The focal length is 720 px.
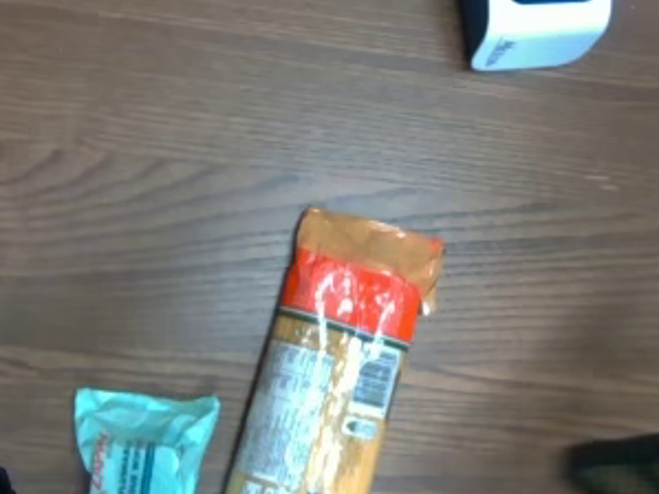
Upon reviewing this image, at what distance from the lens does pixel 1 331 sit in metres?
0.440

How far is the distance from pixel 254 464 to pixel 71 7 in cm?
30.8

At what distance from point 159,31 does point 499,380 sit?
0.324 metres

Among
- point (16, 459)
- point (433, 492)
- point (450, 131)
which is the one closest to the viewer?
point (16, 459)

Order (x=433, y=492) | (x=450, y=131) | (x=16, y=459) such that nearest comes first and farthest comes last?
1. (x=16, y=459)
2. (x=433, y=492)
3. (x=450, y=131)

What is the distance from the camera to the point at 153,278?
1.499ft

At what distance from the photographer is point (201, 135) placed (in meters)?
0.472

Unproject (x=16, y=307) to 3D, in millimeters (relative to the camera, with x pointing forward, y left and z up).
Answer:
(443, 186, -36)

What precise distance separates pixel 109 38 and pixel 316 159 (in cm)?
15.2

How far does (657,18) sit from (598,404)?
30.0 cm

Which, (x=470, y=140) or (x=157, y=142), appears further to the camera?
(x=470, y=140)

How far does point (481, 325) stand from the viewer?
48.7 centimetres

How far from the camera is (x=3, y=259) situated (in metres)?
0.445

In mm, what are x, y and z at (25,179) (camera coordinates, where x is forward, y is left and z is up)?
(452, 184, 41)

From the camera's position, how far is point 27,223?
0.449 meters

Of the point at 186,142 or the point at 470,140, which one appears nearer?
the point at 186,142

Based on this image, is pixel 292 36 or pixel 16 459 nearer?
pixel 16 459

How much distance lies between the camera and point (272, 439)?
1.419ft

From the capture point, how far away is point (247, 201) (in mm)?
472

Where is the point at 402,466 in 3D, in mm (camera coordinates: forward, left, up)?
(468, -49, -145)

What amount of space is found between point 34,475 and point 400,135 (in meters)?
0.313

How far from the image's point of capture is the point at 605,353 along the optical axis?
50.0 centimetres

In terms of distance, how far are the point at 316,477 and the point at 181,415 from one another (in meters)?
0.089
